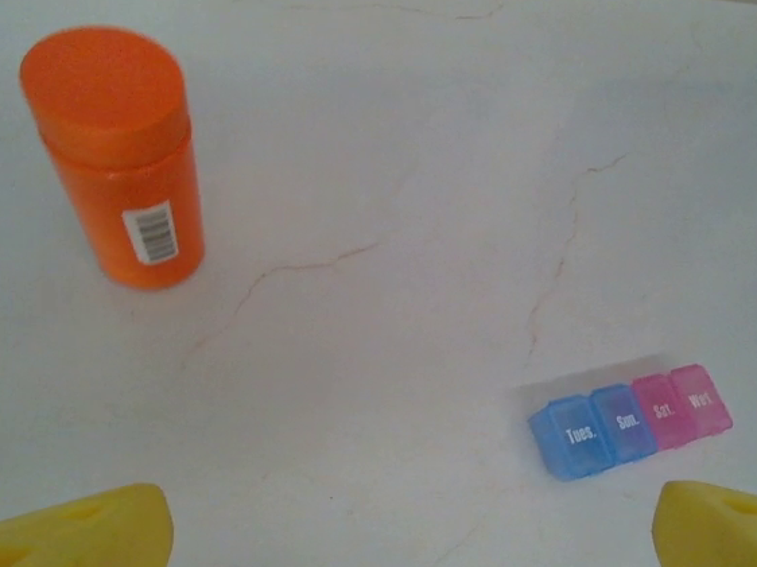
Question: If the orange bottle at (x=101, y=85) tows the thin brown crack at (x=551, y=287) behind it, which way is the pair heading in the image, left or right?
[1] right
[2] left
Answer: 2

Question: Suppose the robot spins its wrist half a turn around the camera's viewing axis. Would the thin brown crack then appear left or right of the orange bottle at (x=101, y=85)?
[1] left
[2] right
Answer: 1

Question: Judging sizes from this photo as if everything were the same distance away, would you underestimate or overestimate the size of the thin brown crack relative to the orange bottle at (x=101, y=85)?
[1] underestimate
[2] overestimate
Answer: 1

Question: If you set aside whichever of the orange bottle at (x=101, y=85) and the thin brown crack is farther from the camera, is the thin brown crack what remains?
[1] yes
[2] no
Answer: 2

